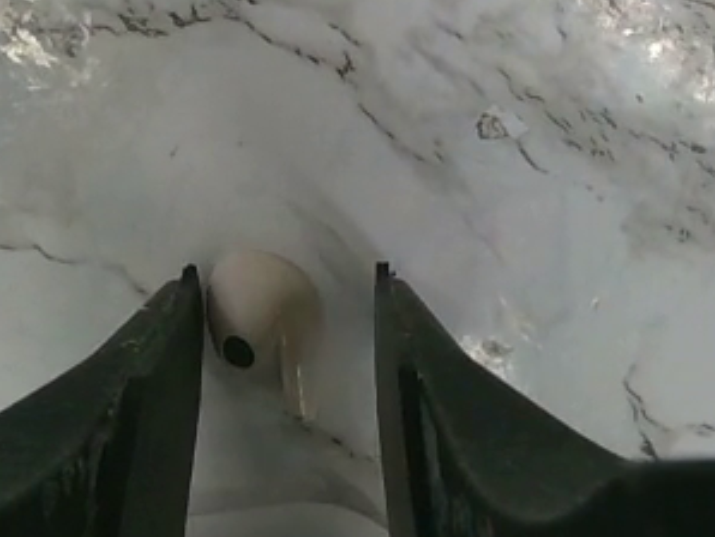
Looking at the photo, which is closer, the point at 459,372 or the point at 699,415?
the point at 459,372

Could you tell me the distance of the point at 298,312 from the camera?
155mm

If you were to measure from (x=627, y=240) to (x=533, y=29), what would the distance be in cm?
3.8

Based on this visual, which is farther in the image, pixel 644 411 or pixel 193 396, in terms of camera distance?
pixel 644 411

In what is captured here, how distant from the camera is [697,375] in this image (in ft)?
0.535

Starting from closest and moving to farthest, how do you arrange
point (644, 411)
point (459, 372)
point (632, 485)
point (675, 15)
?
1. point (632, 485)
2. point (459, 372)
3. point (675, 15)
4. point (644, 411)

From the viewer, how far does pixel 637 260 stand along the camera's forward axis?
154 mm

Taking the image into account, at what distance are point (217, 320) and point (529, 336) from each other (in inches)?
2.03

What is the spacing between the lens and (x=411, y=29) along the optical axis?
0.454 ft

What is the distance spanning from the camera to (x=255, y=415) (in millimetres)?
163

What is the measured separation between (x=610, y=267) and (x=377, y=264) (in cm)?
3.8

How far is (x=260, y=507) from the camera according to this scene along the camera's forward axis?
0.556ft

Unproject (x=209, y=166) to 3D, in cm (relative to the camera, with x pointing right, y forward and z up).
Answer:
(-2.3, 14.5, 1.6)

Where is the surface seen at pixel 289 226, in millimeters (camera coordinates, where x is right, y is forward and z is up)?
(-11, 150, 7)

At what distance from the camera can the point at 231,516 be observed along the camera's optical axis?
0.170 metres

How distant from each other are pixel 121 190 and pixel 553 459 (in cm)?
8.9

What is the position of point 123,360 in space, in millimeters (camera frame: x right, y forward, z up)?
(-27, 108, -10)

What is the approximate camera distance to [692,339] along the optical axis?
160 mm

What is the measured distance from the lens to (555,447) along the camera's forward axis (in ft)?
0.276

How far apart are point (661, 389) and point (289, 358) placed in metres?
0.063

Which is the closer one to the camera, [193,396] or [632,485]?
[632,485]

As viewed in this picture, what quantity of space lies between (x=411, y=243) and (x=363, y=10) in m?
0.038

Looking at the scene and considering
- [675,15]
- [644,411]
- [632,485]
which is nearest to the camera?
[632,485]
